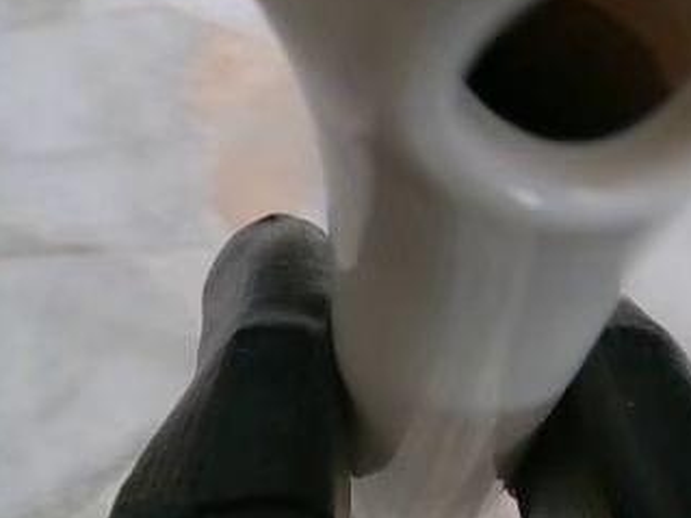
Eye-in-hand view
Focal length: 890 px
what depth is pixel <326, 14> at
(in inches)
Roughly 2.4 inches
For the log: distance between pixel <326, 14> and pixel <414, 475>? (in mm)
Roughly 41 millimeters
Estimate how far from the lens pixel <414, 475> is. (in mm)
Roughly 78 millimeters
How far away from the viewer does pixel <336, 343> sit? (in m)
Roughly 0.073 meters
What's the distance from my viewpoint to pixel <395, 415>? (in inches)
Roughly 2.8 inches
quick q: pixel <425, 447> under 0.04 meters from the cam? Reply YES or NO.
NO
